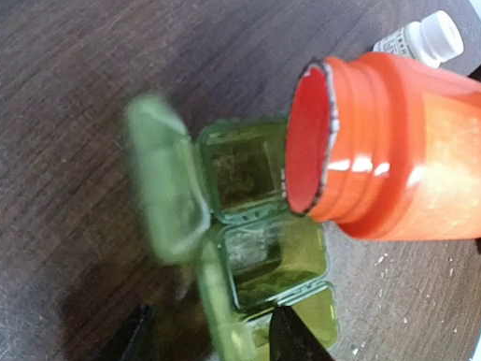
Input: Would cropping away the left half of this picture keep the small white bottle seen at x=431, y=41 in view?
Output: Yes
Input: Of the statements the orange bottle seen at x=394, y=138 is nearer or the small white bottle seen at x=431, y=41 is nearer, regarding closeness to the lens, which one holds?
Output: The orange bottle is nearer
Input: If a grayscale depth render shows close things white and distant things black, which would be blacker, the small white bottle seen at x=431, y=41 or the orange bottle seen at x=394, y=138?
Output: The small white bottle
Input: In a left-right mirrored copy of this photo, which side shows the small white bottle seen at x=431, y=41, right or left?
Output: Left
